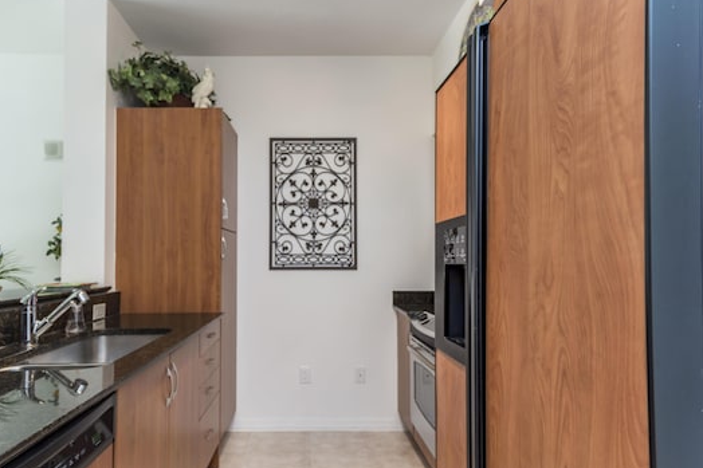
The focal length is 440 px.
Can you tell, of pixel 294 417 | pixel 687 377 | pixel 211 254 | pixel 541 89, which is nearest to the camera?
pixel 687 377

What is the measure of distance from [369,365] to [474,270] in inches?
91.7

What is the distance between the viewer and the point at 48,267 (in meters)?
2.78

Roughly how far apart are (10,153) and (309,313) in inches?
87.6

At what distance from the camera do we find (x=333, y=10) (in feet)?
8.15

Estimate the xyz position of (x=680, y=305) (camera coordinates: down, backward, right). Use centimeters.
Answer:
(7, -42, 30)

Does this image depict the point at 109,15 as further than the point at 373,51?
No

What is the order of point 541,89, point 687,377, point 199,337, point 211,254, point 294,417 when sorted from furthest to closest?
1. point 294,417
2. point 211,254
3. point 199,337
4. point 541,89
5. point 687,377

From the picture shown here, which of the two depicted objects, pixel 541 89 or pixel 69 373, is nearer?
pixel 541 89

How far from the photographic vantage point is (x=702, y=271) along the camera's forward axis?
408 mm

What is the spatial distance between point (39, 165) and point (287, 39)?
5.97ft

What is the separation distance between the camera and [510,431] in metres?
0.80

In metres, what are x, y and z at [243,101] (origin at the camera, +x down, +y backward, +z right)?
(-0.94, -3.08, -0.77)

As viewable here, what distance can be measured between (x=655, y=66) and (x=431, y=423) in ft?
6.77

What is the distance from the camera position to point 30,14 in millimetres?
2404

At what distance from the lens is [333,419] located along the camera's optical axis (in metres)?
3.06

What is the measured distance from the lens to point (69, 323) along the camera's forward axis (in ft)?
6.37

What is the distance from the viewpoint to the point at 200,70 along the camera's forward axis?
3.07 m

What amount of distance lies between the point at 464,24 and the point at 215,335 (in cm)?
221

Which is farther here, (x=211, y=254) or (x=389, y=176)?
(x=389, y=176)

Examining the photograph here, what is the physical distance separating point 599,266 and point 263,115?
284cm

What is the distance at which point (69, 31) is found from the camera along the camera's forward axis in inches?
89.9

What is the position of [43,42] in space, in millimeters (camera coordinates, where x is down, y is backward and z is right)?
(-1206, -2690, -1937)
